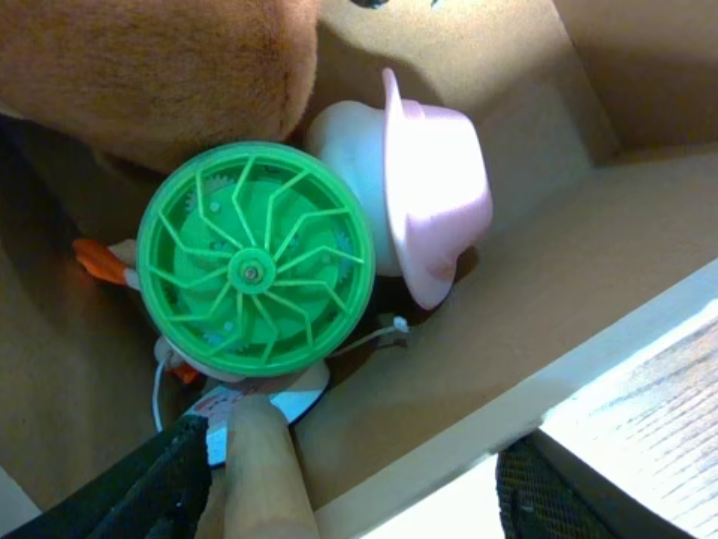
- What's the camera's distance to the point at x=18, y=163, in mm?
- Roughly 149 mm.
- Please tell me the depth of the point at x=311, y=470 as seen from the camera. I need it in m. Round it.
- Estimated at 0.11 m.
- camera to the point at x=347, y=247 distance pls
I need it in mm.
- The camera is 108 mm from the point at x=347, y=247.
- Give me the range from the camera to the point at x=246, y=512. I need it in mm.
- About 78 mm from the camera.
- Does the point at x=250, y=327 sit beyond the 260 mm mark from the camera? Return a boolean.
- False
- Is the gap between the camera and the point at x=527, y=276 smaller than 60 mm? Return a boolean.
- False
